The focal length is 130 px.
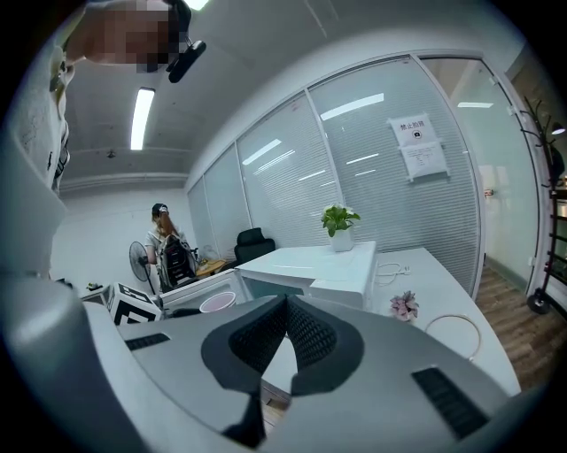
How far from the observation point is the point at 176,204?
271.7 centimetres

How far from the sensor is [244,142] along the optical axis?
62.30 inches

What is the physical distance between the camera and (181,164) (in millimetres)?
2744

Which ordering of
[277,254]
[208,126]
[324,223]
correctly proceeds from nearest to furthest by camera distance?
[324,223] → [277,254] → [208,126]

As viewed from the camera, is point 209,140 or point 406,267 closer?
point 406,267

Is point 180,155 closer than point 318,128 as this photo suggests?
No

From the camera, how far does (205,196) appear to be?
2.318 meters

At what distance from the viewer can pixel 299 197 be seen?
1282 mm

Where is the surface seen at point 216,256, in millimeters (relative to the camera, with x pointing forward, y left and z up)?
(2431, 1343, -596)

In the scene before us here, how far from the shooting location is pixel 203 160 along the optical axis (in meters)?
2.202

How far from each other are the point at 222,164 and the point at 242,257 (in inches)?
57.67

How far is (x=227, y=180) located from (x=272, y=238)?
1.148m

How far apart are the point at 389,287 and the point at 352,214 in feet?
1.493

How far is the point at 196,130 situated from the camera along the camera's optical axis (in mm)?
2319

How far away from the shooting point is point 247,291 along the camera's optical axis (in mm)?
495

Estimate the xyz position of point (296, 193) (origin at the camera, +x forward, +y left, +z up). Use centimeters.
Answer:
(129.1, -11.2, 32.2)

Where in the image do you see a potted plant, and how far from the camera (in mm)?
(338, 227), 356 mm

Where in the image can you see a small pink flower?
(405, 306)

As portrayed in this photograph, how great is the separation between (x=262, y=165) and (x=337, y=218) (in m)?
1.363
